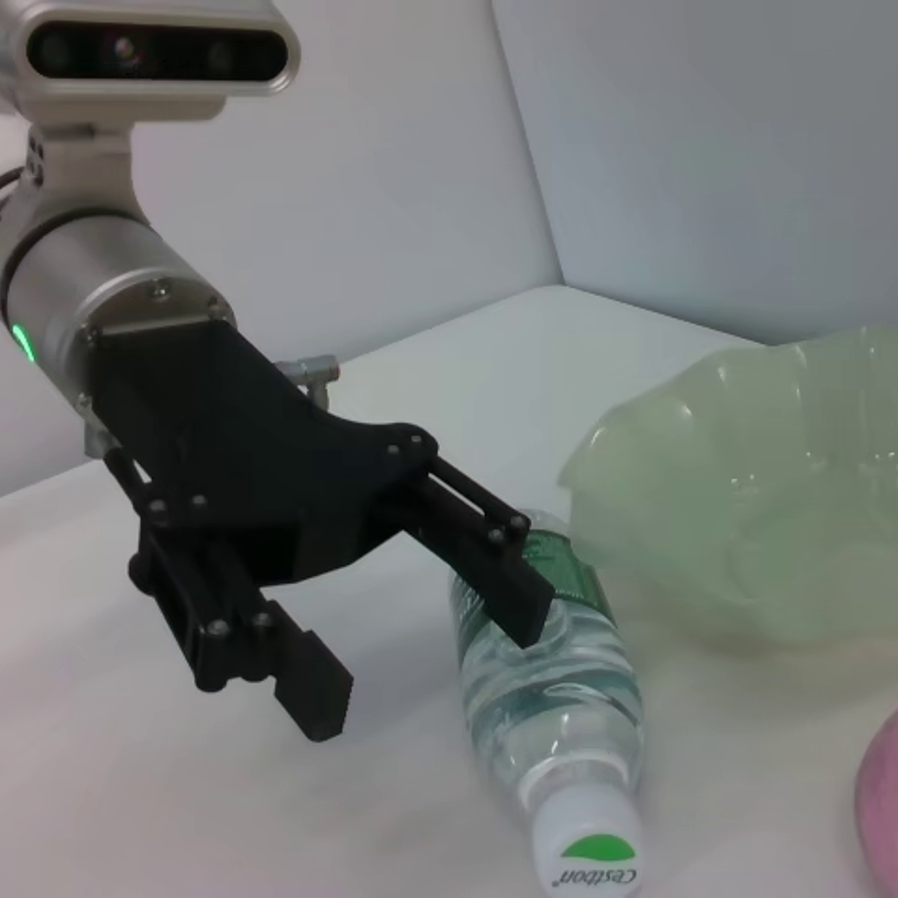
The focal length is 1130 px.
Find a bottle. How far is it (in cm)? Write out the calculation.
Location: (554, 709)
Endpoints: (470, 739), (635, 684)
Span in pixels = √((635 - 470)² + (739 - 684)²) = 174 px
Physical span ≈ 5.7 cm
Depth = focal length · physical span / span in pixels = 1130 · 5.7 / 174 = 37.0 cm
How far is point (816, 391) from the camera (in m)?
0.543
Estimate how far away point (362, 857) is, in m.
0.388
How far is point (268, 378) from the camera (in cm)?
33.2
